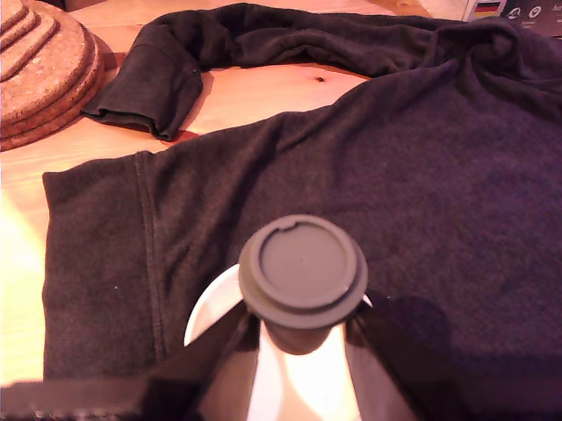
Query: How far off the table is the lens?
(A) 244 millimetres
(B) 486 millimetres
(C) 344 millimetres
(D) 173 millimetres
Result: A
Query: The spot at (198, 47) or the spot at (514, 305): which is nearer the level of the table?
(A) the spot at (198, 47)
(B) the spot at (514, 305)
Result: B
